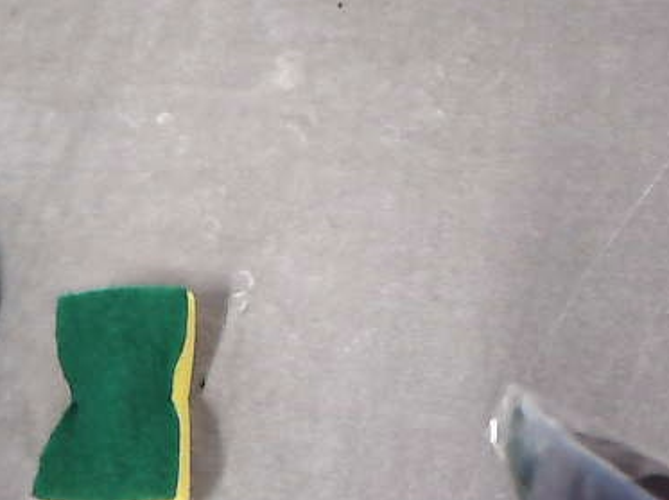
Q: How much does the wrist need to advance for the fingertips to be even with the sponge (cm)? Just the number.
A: 17.7
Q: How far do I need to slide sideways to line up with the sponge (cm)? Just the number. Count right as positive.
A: -5.1
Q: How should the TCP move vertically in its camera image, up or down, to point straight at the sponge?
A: down
